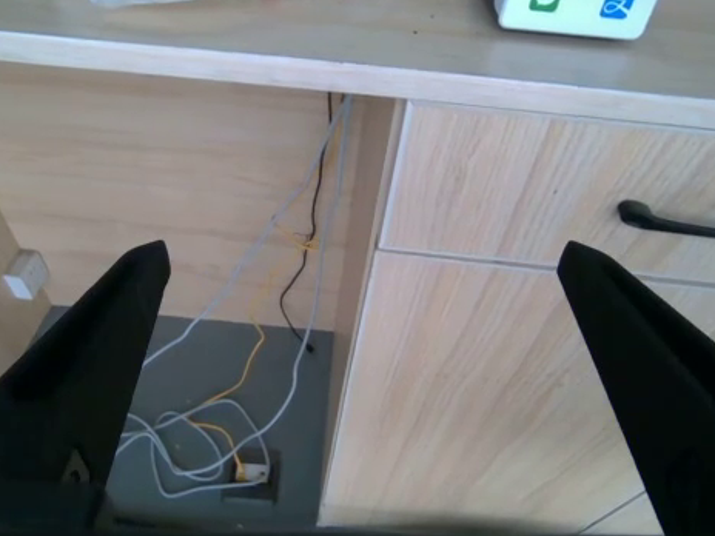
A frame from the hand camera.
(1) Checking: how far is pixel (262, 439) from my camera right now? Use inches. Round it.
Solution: 46 inches
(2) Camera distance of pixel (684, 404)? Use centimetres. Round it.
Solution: 9 centimetres
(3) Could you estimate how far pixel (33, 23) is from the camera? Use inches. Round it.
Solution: 11 inches
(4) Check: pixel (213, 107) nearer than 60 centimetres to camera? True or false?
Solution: false
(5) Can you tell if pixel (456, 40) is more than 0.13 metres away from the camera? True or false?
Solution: true
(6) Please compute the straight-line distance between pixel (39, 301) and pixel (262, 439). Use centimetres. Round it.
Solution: 68 centimetres
